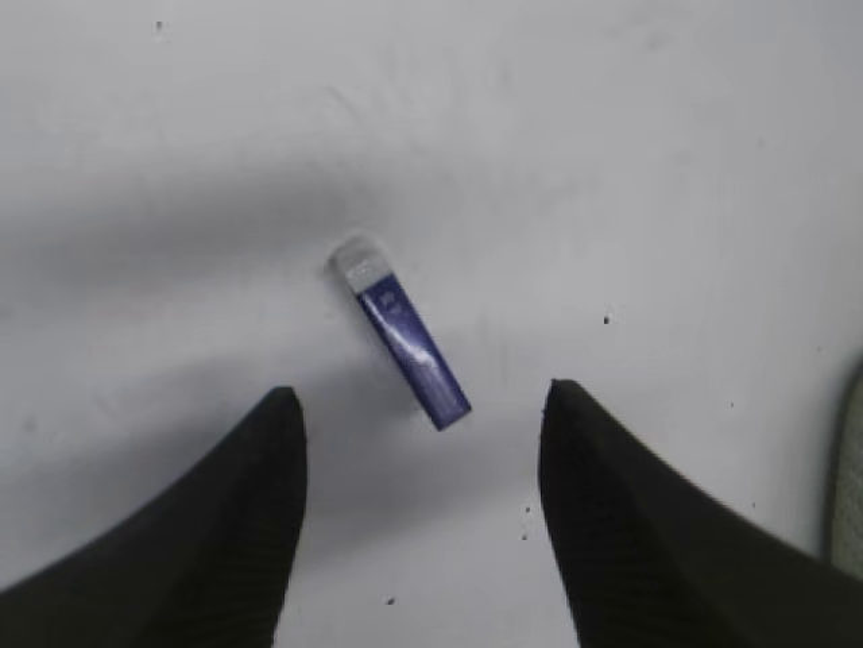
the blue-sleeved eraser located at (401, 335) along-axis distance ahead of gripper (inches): 1.7
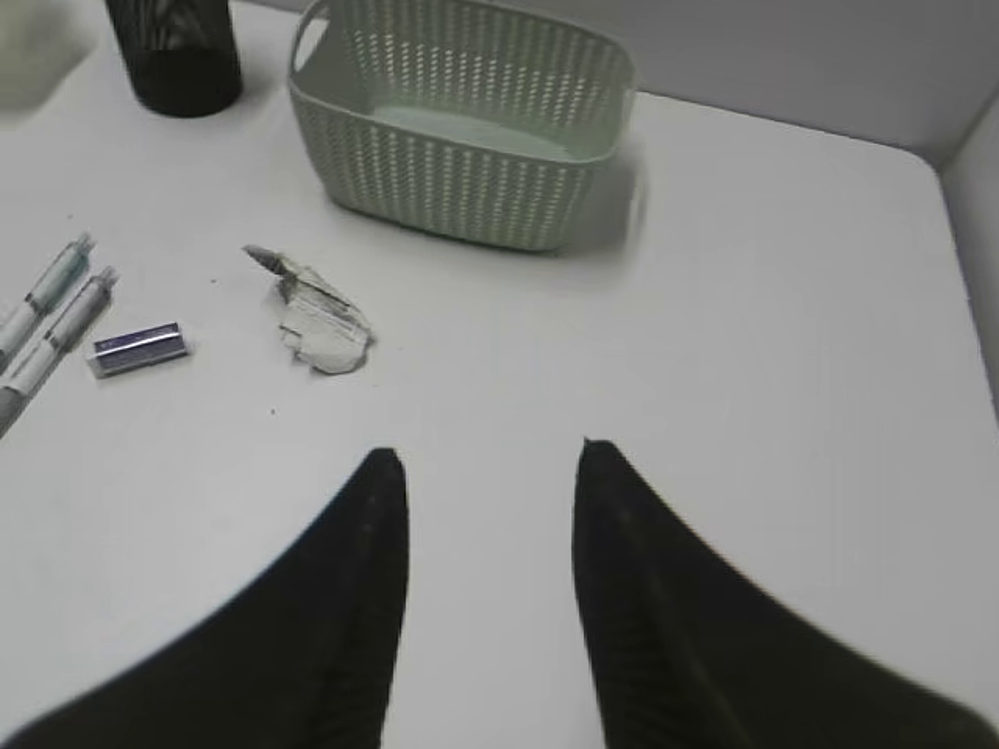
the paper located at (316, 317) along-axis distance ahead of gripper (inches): 11.9
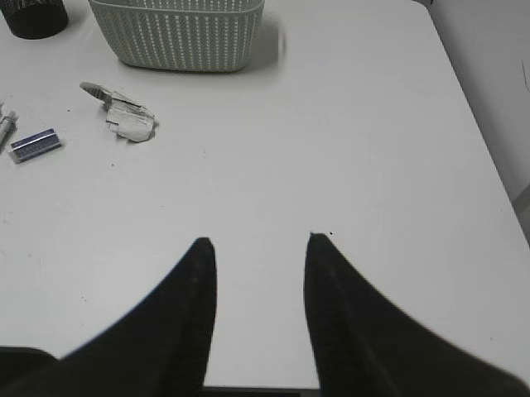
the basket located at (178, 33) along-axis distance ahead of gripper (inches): 15.3
